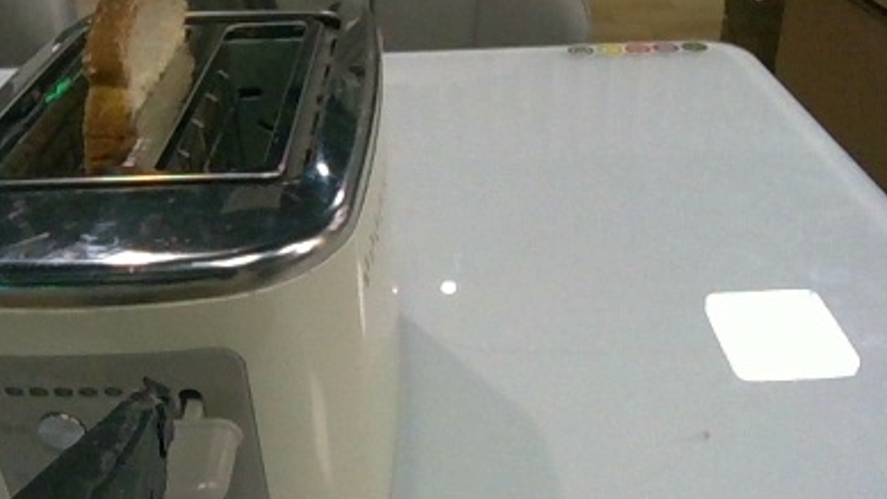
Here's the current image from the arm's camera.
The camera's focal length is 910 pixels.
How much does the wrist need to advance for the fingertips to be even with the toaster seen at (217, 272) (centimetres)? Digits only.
13.1
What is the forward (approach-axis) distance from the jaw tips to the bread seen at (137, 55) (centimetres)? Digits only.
24.1
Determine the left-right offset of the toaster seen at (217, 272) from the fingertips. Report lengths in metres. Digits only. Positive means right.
-0.068
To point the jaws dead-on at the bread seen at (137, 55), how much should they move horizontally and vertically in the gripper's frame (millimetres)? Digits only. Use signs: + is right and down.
-118, 56
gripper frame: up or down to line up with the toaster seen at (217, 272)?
down
